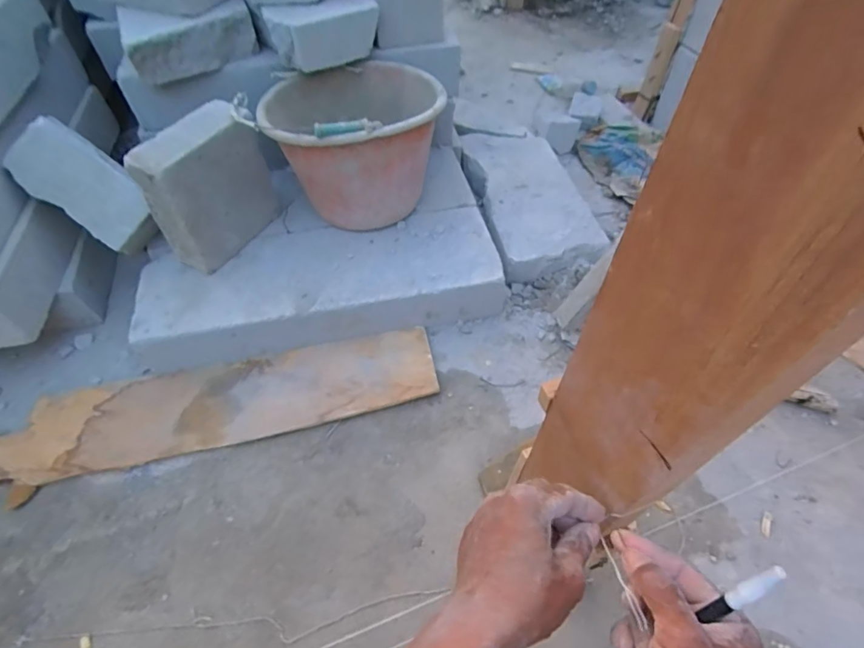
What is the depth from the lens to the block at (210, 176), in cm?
76.5
